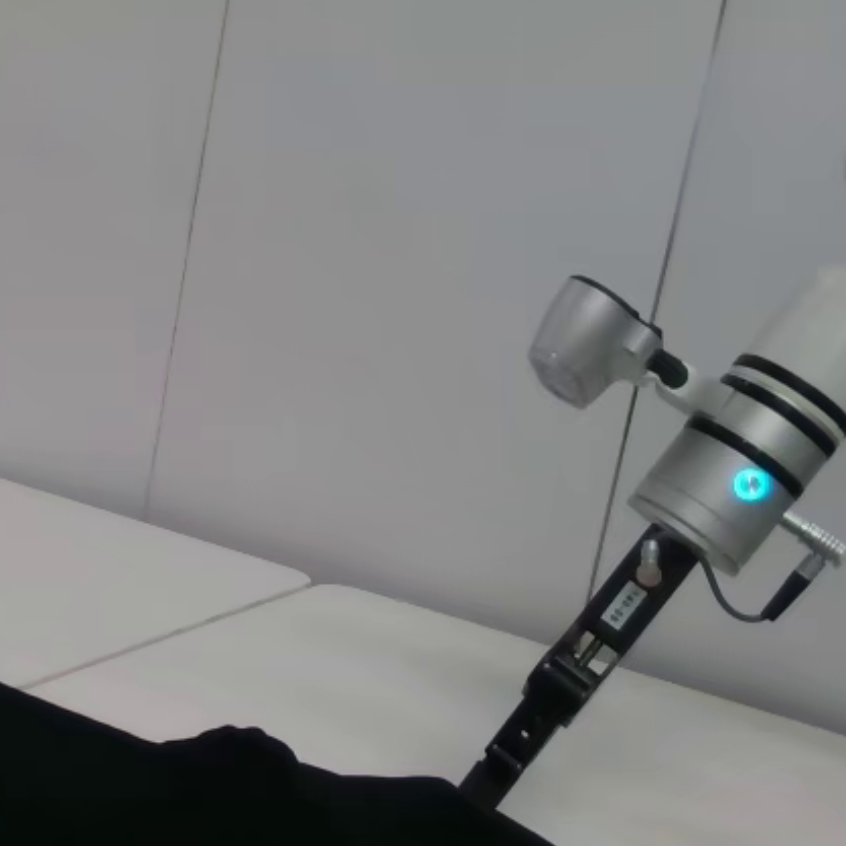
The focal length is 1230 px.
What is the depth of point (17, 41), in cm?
102.0
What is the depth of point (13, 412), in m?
1.06
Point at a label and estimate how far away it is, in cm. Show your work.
Pixel: (619, 611)
Endpoints: (609, 625), (638, 586)
Span in the image = sqrt((638 - 609)^2 + (625 - 586)^2) = 49 px
Actual span ≈ 2.0 cm
Depth = focal length * actual span / span in the image = 1230 * 2.0 / 49 = 50.2 cm
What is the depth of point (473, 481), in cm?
88.5
